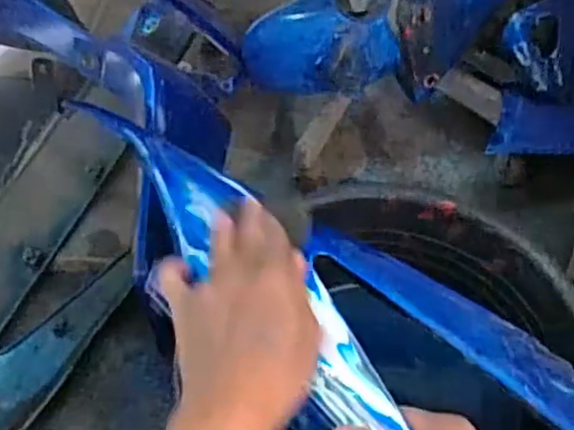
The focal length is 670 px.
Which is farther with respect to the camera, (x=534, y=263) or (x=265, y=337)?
(x=534, y=263)

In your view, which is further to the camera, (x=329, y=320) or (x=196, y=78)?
(x=196, y=78)

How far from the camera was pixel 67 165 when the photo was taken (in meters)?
0.846

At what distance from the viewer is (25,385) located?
0.764m

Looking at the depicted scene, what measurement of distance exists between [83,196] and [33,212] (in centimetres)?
6.0

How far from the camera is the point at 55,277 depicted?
2.706 feet

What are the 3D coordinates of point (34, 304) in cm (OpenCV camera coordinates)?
(-29.2, 10.5, 80.6)

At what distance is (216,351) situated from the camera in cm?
40.1

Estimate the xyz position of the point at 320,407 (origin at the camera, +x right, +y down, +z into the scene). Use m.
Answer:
(0.022, 0.127, 0.440)

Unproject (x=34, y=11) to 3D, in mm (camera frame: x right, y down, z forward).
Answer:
(-253, -205, 705)

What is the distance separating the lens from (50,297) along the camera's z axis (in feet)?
2.667

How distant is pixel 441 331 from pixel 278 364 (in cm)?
12.9

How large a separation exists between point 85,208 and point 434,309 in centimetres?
51.4

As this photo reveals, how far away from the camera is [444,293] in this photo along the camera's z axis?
0.530 m

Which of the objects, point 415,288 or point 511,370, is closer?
point 511,370

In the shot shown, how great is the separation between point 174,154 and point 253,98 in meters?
0.391

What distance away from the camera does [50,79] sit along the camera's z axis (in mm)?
999

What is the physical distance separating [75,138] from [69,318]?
221mm

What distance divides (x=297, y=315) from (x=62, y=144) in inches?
21.13

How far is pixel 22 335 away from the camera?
0.788m

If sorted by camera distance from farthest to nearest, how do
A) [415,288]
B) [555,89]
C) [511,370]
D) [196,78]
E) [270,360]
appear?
1. [555,89]
2. [196,78]
3. [415,288]
4. [511,370]
5. [270,360]

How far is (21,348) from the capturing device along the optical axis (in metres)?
0.780

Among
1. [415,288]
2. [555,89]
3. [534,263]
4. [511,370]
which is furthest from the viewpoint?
[555,89]
